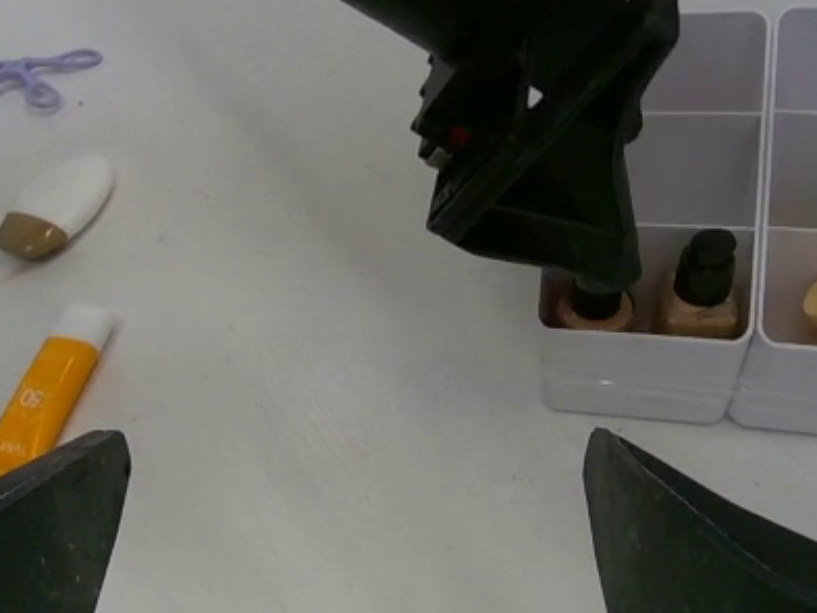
Scanning the image from right to left, would you reach the white cap at (90, 325) after or before the gripper?
After.

If a tag for the gripper must sit beside it facing the white cap at (90, 325), should it go on the gripper's left or right side?
Left.

